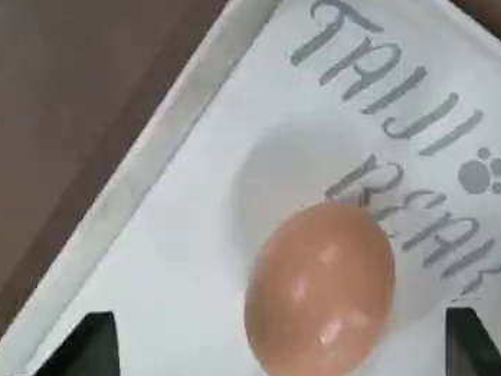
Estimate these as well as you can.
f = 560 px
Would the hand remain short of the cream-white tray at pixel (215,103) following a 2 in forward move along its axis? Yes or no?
no
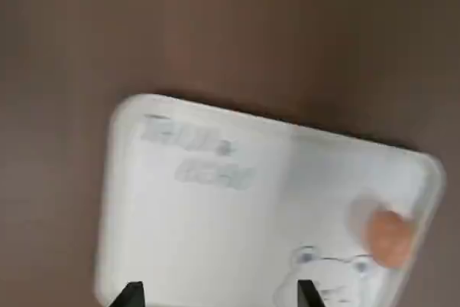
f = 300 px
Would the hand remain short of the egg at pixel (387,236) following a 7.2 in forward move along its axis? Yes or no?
no
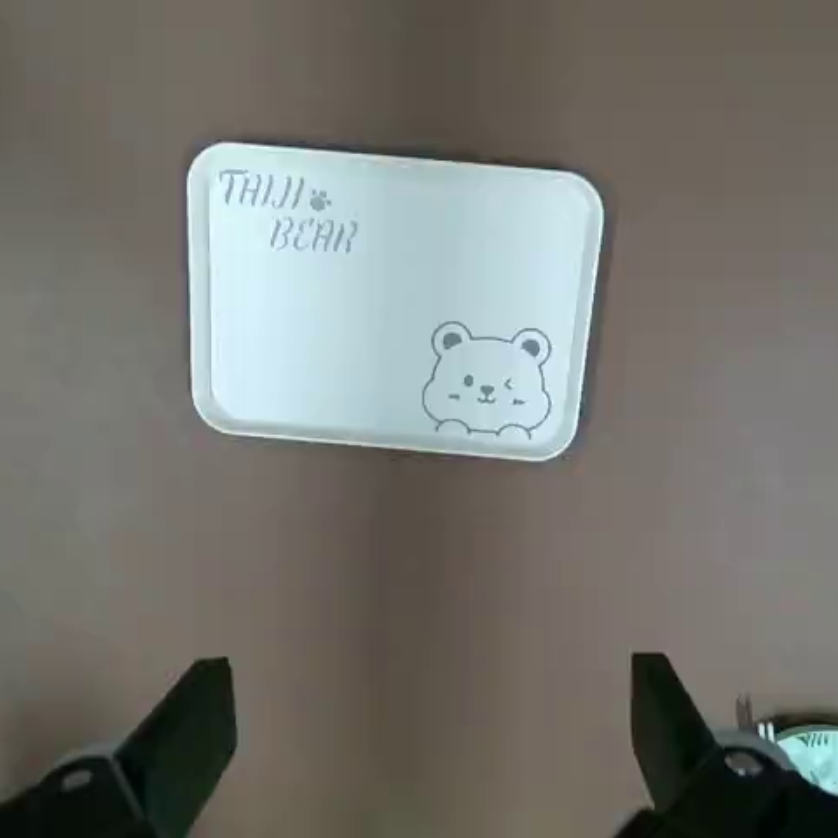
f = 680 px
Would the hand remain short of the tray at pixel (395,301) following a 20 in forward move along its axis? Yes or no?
no
